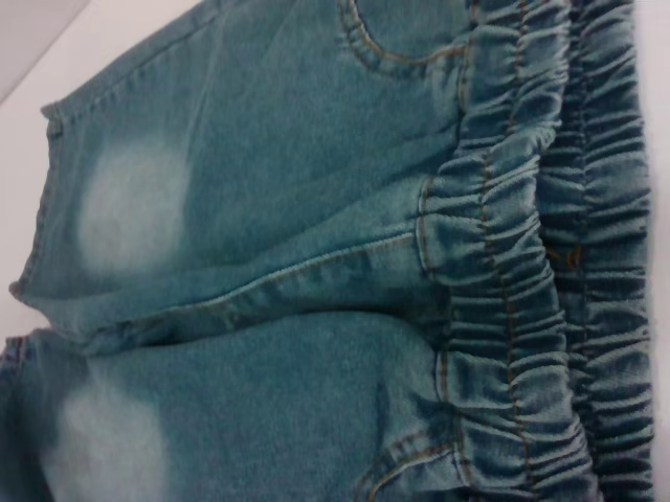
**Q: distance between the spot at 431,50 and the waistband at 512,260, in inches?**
~4.2 inches

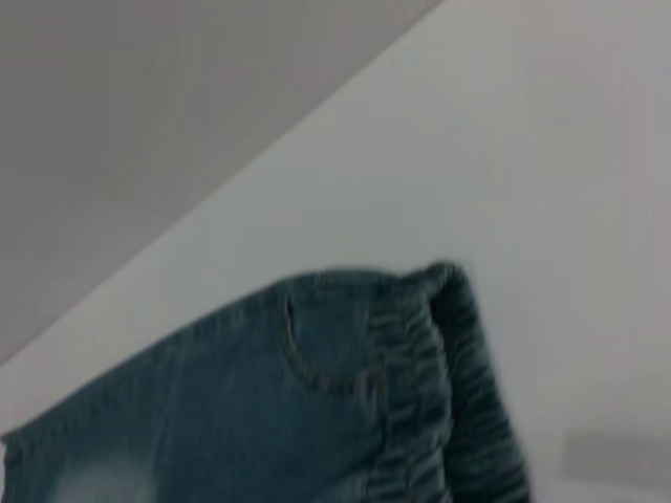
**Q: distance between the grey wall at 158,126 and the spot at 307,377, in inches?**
~8.8 inches

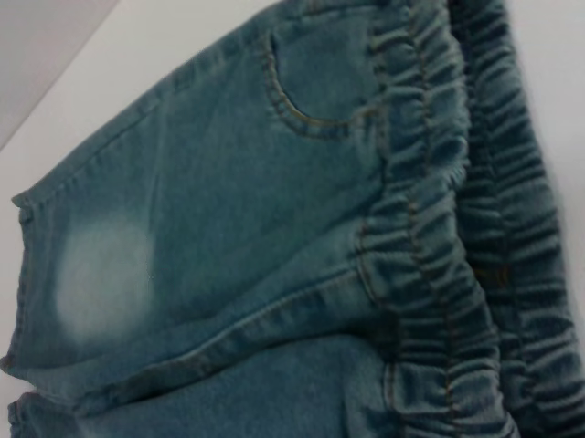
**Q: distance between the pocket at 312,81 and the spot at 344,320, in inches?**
~5.2 inches

